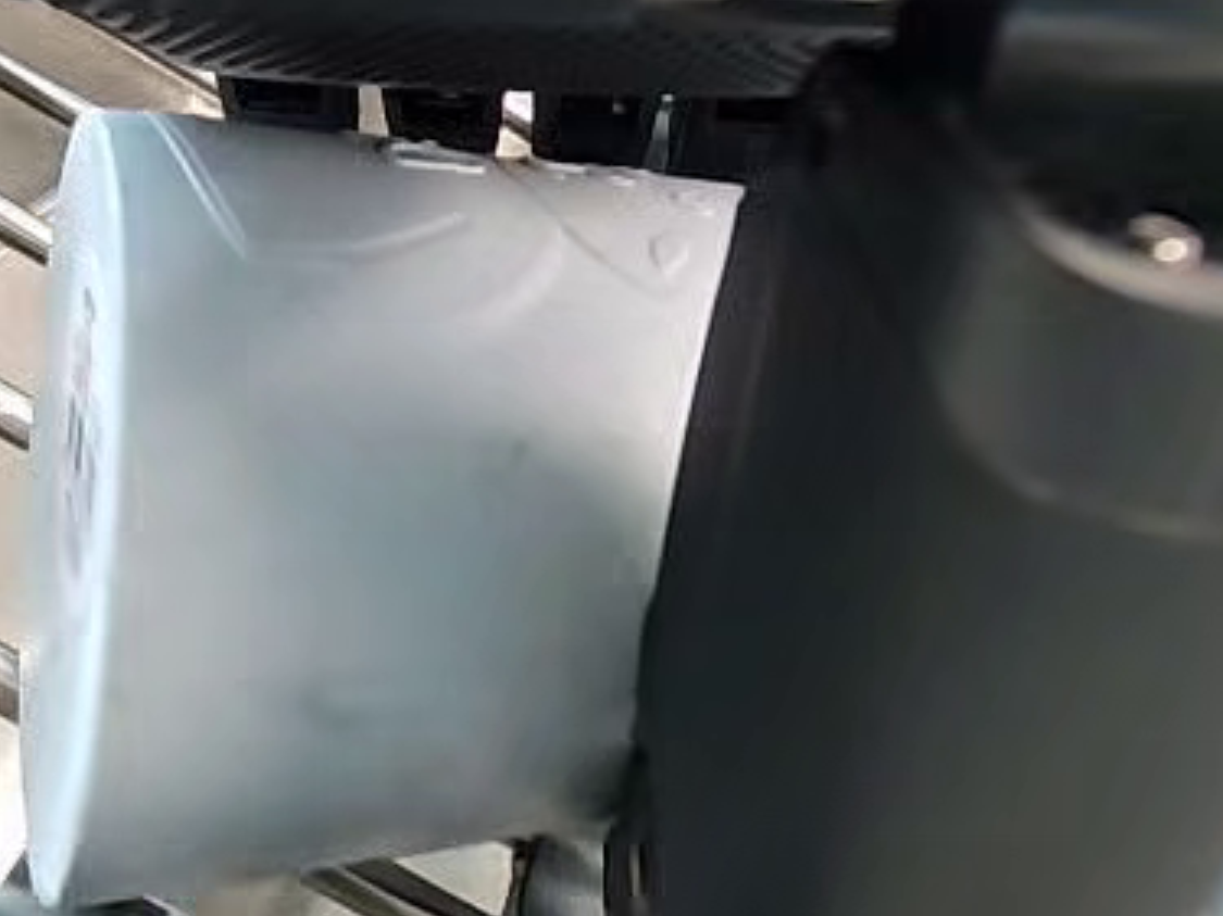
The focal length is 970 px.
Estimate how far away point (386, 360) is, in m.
0.079
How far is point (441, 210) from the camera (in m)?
0.086
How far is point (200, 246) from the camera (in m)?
0.078
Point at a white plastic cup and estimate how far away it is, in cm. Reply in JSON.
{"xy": [363, 532], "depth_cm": 7.7}
